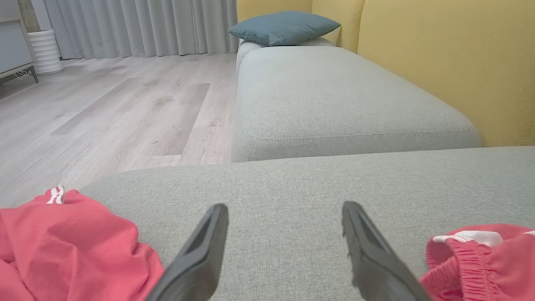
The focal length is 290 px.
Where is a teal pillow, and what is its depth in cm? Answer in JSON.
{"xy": [287, 27], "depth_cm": 154.2}
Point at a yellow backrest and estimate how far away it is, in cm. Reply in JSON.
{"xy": [528, 37], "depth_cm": 56.8}
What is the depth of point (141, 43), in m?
3.282
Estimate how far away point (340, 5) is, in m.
1.705
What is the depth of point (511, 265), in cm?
19.8
